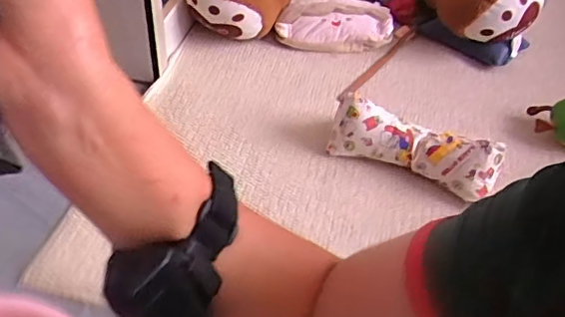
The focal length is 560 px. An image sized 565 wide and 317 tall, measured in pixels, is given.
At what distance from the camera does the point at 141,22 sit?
1.14 meters

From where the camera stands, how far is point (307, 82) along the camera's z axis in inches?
52.30

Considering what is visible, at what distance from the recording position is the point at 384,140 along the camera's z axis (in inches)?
42.45

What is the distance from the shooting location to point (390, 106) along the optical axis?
1.31 metres

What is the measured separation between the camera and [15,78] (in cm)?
24.2

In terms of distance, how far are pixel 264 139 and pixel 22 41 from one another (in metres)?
0.90

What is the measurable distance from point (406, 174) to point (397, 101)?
11.53 inches

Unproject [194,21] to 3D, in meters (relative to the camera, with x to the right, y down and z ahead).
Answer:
(-0.211, -0.328, 1.336)

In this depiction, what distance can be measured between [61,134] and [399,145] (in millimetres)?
881

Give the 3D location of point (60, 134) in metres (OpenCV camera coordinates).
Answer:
(-0.101, -0.011, 0.253)

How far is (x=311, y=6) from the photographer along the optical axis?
1.47 m

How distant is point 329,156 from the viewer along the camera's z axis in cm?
110.2

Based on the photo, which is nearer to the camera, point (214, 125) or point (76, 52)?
point (76, 52)

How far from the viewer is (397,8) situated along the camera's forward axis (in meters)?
1.56

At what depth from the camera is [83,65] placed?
0.25m

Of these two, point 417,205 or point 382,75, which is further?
point 382,75

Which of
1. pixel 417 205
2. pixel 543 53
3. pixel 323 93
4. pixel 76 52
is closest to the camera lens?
pixel 76 52

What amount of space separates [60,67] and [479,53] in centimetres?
142.9

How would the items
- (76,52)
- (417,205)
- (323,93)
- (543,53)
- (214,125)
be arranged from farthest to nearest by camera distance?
(543,53), (323,93), (214,125), (417,205), (76,52)

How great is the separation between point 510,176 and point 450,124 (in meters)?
0.26

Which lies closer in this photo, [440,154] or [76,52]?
[76,52]

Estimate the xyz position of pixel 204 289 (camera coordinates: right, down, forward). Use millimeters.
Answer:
(-39, 65, 278)

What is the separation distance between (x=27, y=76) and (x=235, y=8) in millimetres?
1121
